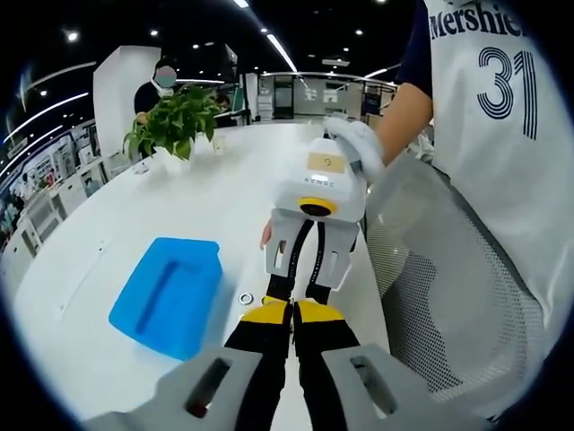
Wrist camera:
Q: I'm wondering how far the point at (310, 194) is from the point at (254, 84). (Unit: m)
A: 6.878 m
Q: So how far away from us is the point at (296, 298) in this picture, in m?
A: 0.234 m
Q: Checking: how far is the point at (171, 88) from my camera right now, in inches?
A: 41.6 in
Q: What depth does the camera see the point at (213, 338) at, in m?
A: 0.181 m
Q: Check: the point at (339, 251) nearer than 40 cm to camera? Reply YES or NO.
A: YES
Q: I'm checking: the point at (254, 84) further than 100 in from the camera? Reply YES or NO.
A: YES
